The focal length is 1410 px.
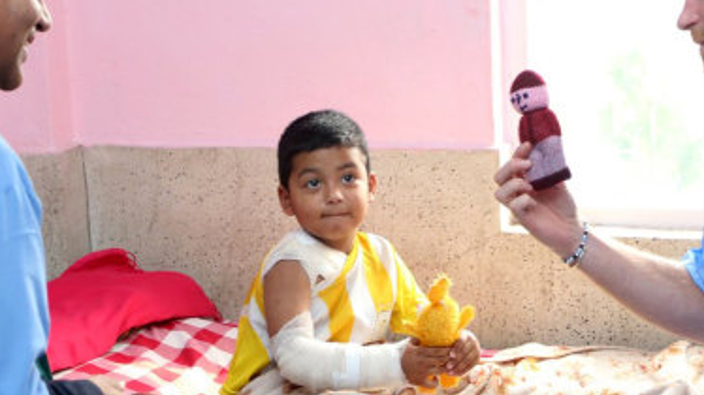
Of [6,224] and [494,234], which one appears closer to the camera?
[6,224]

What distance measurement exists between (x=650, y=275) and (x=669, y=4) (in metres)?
1.30

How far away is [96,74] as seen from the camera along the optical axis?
13.5 feet

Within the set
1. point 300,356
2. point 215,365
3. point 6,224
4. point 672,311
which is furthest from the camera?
point 215,365

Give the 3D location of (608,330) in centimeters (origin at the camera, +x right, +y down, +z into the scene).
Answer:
(65, 34, 357)

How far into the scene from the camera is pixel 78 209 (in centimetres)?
412

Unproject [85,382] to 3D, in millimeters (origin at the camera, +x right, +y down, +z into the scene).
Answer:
(-361, 251, 1901)

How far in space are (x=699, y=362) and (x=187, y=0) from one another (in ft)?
5.70

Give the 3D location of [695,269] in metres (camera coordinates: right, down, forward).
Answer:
(0.59, 0.13, 2.44)

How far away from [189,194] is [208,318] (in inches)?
14.6

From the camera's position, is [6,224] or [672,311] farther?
[672,311]

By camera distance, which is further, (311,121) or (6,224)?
(311,121)

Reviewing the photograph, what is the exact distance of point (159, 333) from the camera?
12.2ft

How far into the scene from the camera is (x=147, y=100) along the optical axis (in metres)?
4.07

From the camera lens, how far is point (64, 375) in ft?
11.2

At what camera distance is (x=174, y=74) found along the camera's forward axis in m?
4.03

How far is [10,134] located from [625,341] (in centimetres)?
176

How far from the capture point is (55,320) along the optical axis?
11.8 feet

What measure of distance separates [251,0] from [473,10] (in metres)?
0.65

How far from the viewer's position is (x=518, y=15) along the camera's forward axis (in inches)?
144

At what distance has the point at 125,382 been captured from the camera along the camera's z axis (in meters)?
3.36

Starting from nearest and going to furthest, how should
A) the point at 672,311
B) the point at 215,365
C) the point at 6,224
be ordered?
the point at 6,224, the point at 672,311, the point at 215,365

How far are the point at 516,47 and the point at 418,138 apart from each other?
0.35 meters
